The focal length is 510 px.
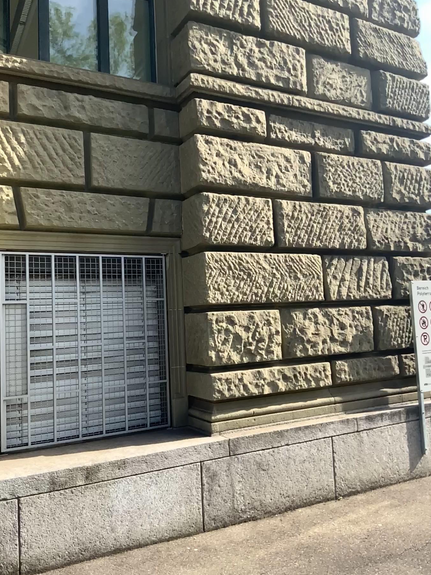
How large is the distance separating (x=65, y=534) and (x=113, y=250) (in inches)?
84.9

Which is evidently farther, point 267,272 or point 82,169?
point 267,272

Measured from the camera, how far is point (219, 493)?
157 inches

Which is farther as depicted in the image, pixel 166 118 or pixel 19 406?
pixel 166 118

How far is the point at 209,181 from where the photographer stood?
4.34 metres

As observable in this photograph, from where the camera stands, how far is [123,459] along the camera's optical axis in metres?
3.63

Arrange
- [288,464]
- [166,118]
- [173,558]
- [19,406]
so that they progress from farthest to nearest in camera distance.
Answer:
1. [166,118]
2. [288,464]
3. [19,406]
4. [173,558]

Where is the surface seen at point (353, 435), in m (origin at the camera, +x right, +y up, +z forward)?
(1.24, -1.33, 4.64)

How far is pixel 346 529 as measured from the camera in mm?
3824

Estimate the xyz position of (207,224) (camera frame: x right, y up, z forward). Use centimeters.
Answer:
(-7, 53, 431)

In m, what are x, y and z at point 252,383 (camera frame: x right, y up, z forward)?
(0.32, -0.81, 4.38)

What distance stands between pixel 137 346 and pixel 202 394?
70cm

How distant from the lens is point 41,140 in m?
4.00

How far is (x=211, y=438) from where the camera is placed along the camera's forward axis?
409 centimetres

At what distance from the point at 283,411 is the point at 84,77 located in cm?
331

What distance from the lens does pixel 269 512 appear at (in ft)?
13.8

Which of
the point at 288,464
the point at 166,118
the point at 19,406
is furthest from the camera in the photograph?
the point at 166,118

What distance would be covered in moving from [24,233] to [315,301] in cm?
261

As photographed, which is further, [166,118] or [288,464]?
[166,118]

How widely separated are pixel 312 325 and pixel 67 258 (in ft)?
7.44

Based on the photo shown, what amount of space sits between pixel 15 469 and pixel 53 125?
8.45 ft

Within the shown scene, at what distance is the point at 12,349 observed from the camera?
3.91 metres

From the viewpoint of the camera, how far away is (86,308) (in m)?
4.31
